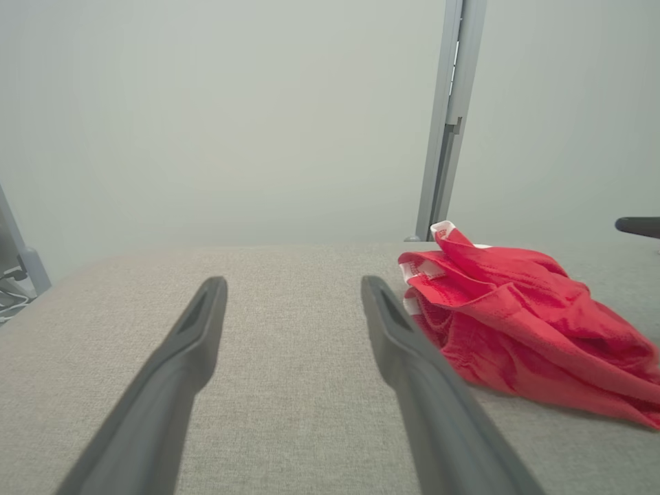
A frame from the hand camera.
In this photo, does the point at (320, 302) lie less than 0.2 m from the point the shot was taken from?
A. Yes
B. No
B
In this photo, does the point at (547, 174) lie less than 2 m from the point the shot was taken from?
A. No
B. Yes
B
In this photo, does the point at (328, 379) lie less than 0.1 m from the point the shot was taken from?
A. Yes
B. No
B
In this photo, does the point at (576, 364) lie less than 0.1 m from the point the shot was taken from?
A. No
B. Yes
A
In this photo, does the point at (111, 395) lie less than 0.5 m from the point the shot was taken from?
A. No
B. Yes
B
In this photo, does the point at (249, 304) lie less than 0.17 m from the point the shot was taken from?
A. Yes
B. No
B
